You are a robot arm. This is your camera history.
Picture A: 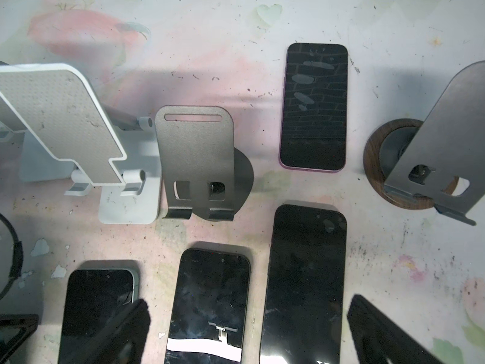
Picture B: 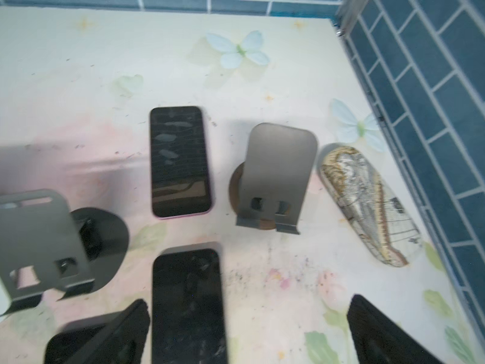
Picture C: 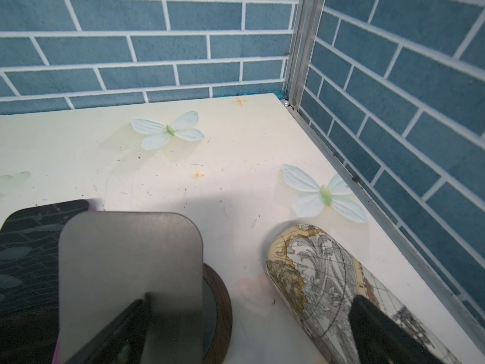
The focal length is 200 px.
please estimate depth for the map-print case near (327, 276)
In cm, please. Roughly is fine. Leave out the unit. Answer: 15
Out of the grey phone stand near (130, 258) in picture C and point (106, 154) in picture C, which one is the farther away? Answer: point (106, 154) in picture C
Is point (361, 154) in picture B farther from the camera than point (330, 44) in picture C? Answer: Nope.
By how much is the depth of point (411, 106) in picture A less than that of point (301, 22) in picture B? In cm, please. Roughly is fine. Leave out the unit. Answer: 19
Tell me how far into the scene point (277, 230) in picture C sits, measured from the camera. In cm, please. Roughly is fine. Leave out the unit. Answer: 21
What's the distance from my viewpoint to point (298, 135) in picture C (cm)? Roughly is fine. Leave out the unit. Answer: 34
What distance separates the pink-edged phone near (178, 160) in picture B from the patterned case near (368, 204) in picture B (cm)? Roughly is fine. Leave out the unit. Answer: 25
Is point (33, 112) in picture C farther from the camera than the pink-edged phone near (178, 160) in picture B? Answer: Yep.
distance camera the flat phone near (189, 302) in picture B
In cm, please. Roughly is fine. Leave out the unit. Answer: 21
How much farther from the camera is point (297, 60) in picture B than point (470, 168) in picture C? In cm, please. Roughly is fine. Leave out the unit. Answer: 18
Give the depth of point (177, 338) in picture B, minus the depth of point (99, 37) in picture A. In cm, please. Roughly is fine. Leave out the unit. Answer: -9
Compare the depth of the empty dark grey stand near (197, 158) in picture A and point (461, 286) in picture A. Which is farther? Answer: point (461, 286) in picture A
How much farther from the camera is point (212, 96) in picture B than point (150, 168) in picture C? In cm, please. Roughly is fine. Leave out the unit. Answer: 6
